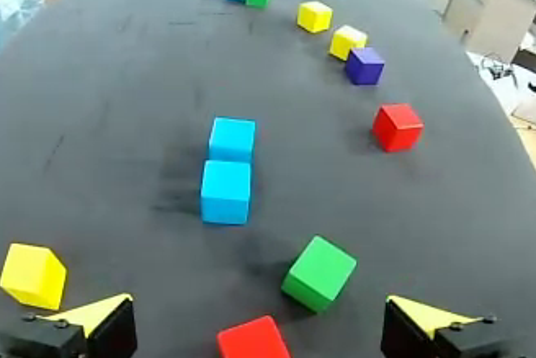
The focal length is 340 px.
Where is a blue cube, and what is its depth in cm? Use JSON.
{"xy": [226, 180], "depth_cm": 21.7}
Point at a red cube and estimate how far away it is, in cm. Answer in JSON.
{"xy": [254, 352], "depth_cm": 15.3}
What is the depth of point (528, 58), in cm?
164.7
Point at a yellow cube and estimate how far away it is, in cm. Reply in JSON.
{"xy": [33, 278], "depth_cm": 15.9}
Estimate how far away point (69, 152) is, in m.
0.255
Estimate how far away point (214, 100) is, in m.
0.309
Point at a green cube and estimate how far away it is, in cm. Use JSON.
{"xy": [324, 267], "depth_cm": 18.6}
